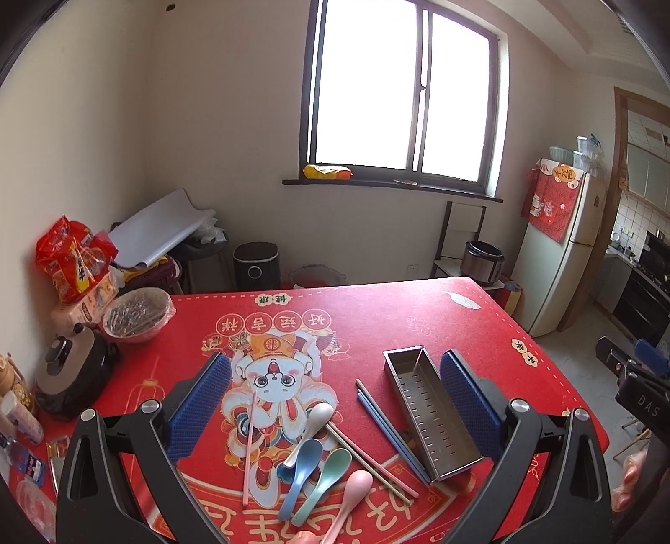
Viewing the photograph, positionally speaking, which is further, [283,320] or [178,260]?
[178,260]

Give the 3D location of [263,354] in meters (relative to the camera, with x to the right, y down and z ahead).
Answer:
(-0.150, 0.164, 0.524)

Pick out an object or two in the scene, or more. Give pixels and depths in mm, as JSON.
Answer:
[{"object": "stray pink chopstick", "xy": [249, 444], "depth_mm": 340}, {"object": "red worktop", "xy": [377, 318], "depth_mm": 659}]

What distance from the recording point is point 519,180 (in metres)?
1.51

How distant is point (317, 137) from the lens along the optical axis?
1.28 meters

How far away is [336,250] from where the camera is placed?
1504 mm

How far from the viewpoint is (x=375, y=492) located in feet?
0.93

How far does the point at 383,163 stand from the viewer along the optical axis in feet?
4.77

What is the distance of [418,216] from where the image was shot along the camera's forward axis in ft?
4.96

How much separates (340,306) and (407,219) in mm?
1021

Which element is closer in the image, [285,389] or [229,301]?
[285,389]

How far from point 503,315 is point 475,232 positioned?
1.20 m

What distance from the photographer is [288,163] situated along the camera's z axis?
1.21m

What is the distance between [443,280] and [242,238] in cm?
103.4

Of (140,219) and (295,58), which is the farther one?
(295,58)

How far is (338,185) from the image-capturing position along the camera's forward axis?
1.31 meters

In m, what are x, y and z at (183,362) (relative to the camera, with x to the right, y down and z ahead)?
(-0.324, 0.182, 0.470)

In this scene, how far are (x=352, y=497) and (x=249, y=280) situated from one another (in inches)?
42.53
